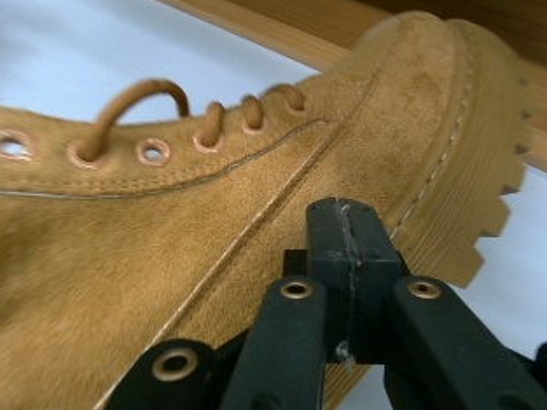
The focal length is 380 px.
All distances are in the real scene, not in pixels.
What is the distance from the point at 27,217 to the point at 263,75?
0.189 m

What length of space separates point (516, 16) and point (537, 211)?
16.5cm

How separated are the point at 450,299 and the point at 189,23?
324mm

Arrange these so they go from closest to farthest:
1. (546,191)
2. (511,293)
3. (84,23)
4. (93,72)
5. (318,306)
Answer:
1. (318,306)
2. (511,293)
3. (546,191)
4. (93,72)
5. (84,23)

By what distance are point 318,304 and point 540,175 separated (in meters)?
0.217

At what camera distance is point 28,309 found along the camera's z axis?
14.0 cm

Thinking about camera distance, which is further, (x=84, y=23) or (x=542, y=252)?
(x=84, y=23)

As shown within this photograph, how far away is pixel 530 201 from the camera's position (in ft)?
0.692

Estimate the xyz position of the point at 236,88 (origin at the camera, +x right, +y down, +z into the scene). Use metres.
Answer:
(-0.027, -0.086, 0.284)

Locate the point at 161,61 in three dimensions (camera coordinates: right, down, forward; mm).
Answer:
(-88, -113, 307)

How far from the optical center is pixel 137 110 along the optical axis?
285 mm

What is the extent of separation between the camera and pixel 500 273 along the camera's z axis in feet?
0.642

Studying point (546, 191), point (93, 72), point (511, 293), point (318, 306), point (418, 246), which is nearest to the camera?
point (318, 306)

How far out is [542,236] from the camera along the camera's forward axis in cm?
20.1

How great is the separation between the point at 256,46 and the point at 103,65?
12.3cm

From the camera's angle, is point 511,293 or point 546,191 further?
point 546,191

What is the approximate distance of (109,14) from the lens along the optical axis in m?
0.343

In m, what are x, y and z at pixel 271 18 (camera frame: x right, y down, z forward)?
(-0.001, -0.150, 0.305)

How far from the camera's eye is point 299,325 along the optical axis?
0.064 m

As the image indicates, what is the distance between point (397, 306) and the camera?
0.069 meters

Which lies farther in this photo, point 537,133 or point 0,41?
point 0,41

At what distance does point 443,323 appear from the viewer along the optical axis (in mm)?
61
